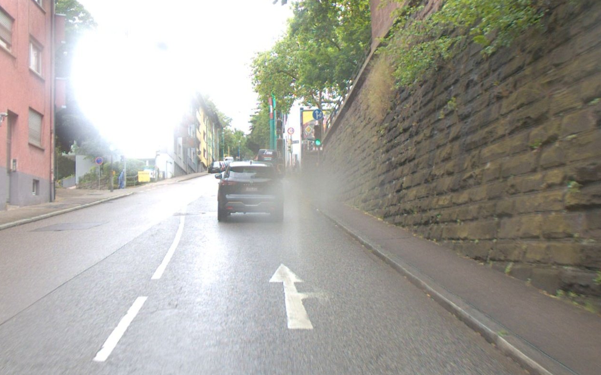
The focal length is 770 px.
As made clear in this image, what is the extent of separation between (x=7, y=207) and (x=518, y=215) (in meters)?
20.8

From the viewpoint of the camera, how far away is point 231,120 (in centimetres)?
2029

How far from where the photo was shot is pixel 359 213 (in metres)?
22.9

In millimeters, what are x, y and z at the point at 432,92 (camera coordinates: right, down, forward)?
(2810, -1942, 16496)

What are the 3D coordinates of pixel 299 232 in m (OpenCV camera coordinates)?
(-0.03, 1.00, 17.95)

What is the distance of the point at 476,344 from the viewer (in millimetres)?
7014

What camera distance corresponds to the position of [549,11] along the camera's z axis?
10.1 m

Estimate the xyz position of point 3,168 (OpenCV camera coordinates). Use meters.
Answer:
(-10.16, -0.63, 26.09)

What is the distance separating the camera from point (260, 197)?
2040 centimetres

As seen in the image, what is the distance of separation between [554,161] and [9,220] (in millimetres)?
17473

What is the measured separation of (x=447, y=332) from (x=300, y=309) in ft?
5.97

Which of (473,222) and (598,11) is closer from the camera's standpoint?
(598,11)

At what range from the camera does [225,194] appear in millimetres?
20194

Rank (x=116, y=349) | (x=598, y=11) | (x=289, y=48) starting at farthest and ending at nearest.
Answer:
(x=289, y=48)
(x=598, y=11)
(x=116, y=349)

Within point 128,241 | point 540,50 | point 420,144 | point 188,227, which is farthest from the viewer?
point 188,227

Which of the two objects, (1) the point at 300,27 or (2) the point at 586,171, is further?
(1) the point at 300,27

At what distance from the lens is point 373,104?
22.8 metres

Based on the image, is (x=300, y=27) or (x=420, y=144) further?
(x=300, y=27)

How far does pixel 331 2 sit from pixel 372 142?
12.3 meters

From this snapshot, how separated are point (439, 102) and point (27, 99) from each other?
61.5 ft

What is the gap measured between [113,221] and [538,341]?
17.0 meters

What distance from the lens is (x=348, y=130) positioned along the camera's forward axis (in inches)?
1174

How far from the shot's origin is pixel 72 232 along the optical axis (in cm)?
1865
